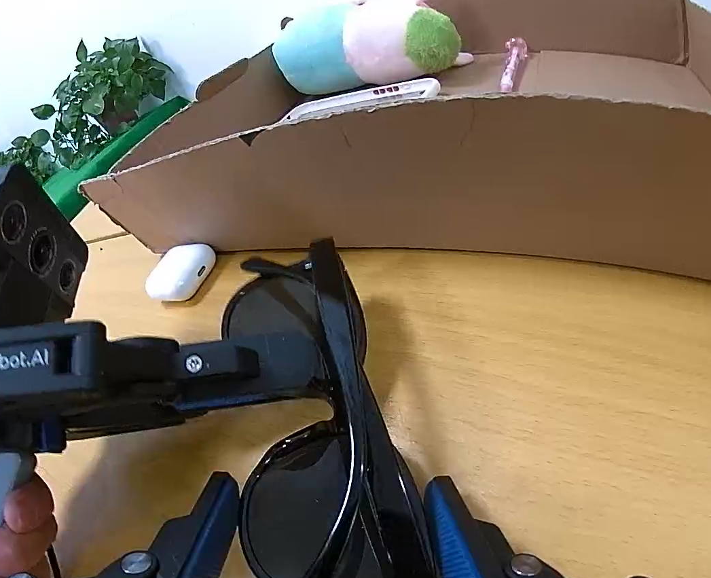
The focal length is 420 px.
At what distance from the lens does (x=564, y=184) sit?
129 mm

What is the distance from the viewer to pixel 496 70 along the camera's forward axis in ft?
1.113

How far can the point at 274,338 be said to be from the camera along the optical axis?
0.409 ft

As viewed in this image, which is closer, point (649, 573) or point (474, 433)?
point (649, 573)

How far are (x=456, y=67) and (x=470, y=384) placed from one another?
35.1cm

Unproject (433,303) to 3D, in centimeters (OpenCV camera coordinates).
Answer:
(3.3, 0.6, 17.3)

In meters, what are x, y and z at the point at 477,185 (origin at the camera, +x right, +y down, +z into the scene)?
(0.044, -0.039, 0.145)

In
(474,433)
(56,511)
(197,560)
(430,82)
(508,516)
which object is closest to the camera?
(197,560)

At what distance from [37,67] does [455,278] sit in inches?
74.25

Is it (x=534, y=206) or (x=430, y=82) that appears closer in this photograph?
(x=534, y=206)

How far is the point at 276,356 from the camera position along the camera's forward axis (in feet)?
0.404

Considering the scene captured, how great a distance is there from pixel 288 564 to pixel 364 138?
5.51 inches

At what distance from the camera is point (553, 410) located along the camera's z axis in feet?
0.403

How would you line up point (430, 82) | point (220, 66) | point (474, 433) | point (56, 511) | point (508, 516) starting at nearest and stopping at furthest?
point (508, 516) < point (474, 433) < point (56, 511) < point (430, 82) < point (220, 66)

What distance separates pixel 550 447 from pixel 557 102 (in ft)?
0.347

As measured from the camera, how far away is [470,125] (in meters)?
0.125

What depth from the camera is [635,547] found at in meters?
0.082

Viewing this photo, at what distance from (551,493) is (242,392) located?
0.099 metres

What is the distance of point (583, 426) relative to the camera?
0.377ft

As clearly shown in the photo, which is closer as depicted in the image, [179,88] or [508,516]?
[508,516]

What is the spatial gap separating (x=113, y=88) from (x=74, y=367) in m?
1.257

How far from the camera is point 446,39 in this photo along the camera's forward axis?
1.017 ft

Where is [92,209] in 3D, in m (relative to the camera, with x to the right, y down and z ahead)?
(-0.397, -0.141, 0.545)
